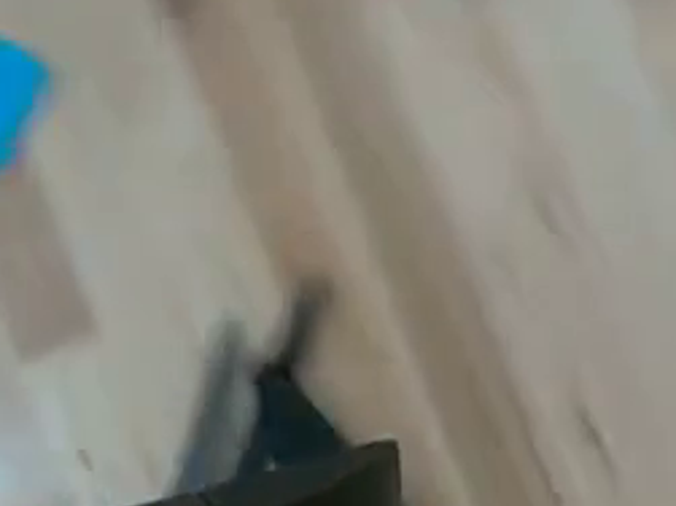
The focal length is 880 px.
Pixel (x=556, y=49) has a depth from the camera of 34.1 centimeters.
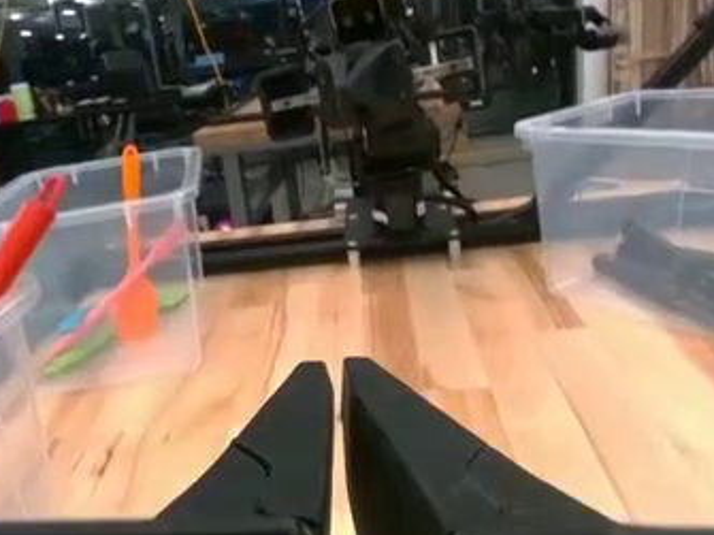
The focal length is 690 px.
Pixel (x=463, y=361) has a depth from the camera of 52.5 centimeters.
